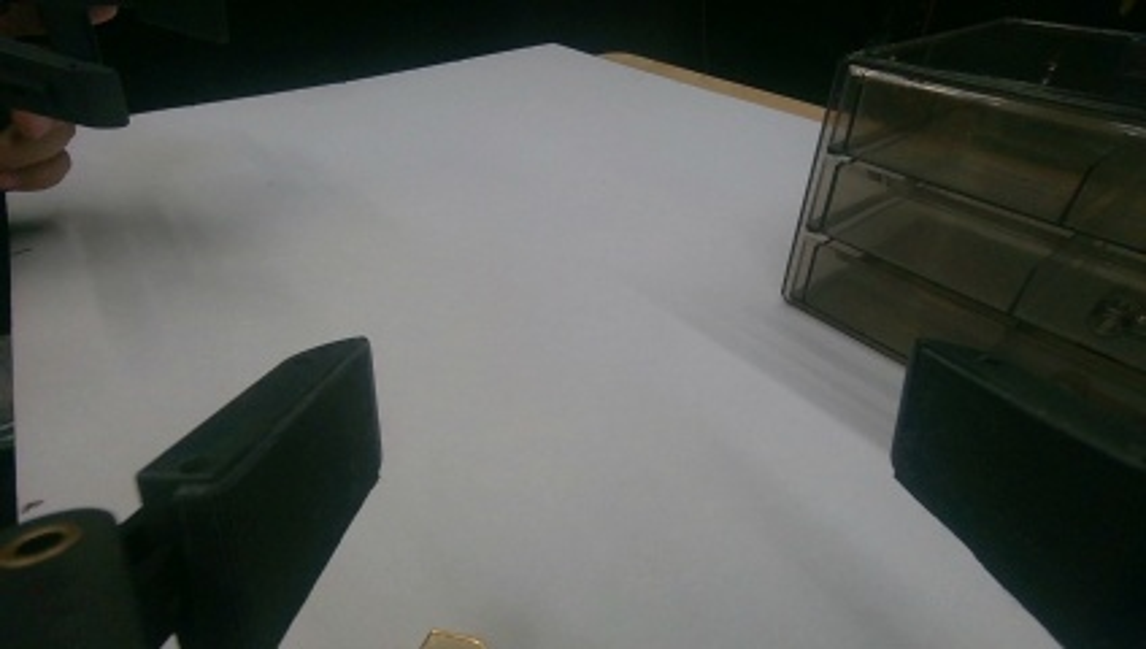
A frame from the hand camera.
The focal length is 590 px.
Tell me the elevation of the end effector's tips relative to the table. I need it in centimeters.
7.9
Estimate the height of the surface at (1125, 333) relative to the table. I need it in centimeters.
4.7
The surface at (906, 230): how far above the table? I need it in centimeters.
5.2
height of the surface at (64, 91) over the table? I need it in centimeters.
9.2
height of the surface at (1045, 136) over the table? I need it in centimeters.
9.2
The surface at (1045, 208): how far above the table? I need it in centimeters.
7.3
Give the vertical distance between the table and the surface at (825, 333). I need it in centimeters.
0.0
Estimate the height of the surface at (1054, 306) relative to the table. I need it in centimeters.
4.6
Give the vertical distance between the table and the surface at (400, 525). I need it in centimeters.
0.0
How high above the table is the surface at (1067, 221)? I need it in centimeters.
7.2
